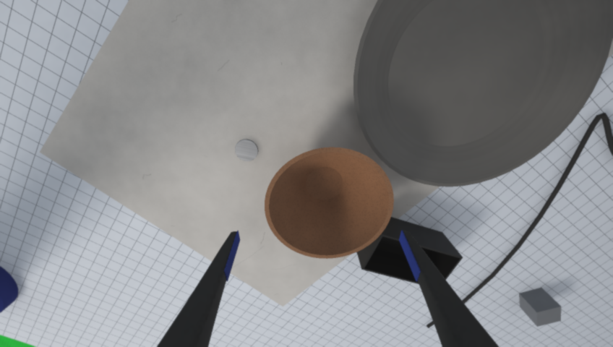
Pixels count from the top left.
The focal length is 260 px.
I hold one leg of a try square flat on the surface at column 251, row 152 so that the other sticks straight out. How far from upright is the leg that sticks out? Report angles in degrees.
0 deg.
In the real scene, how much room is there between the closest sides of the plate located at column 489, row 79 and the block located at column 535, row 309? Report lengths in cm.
20cm.
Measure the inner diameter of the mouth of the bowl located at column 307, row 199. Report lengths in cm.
10cm.
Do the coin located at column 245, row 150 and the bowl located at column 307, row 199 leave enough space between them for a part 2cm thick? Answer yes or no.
Yes.
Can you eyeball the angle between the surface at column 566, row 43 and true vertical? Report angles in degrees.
58 deg.
